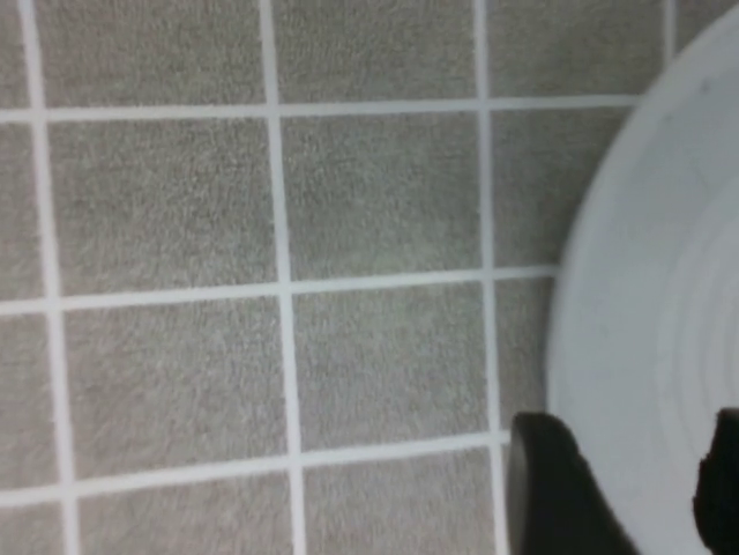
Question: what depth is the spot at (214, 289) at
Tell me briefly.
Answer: The depth is 180 mm.

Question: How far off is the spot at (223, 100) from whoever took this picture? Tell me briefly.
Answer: About 179 mm from the camera.

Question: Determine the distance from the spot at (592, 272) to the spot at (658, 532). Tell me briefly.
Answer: Roughly 79 mm.

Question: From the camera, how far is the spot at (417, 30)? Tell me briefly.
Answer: 188 mm, roughly.

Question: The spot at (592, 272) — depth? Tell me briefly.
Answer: Depth: 199 mm.

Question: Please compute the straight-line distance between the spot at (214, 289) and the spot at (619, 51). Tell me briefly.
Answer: Straight line: 131 mm.

